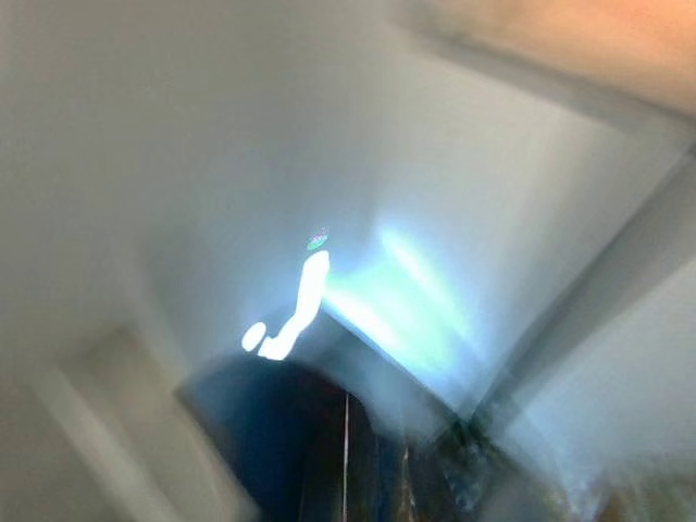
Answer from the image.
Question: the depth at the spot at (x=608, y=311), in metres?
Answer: Around 0.927 m.

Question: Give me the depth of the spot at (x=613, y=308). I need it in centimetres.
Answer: The spot at (x=613, y=308) sits about 91.8 cm away.

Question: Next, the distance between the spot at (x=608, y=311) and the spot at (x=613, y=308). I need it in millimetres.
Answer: The distance is about 13 mm.

